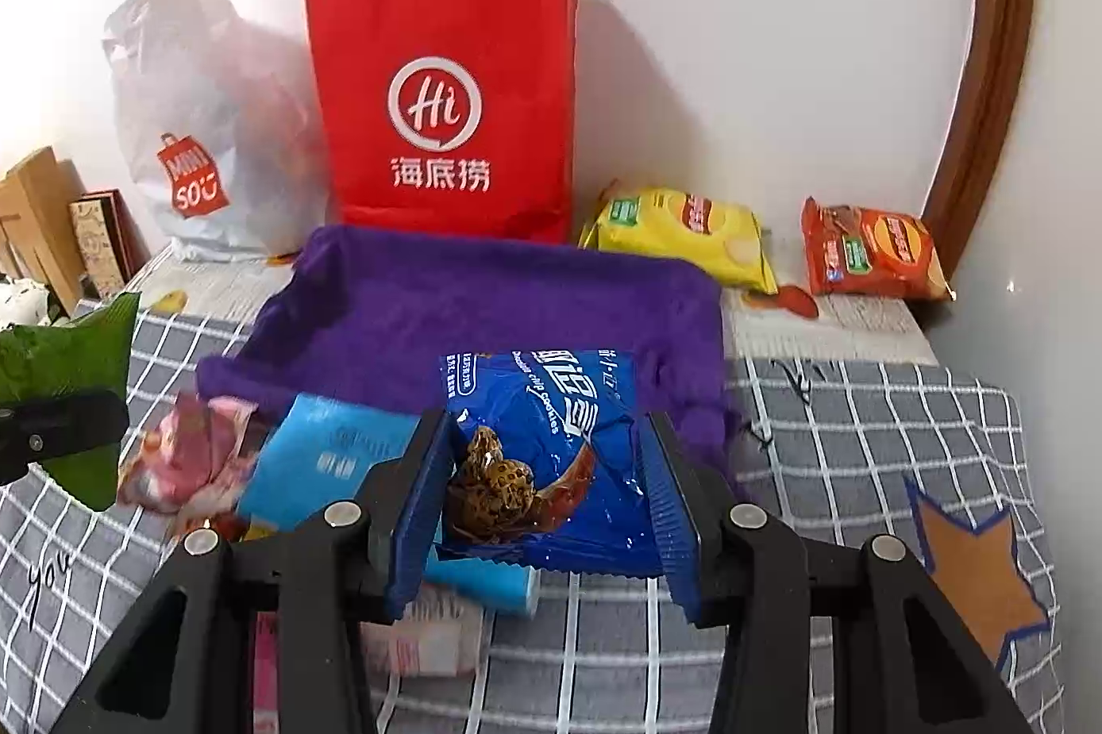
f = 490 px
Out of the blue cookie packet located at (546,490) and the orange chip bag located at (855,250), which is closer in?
blue cookie packet
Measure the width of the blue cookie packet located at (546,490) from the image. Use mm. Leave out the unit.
43
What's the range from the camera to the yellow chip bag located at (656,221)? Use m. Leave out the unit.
0.448
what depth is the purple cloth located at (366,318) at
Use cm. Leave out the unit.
39.2
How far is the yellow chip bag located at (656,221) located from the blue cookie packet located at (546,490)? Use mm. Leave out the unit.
377
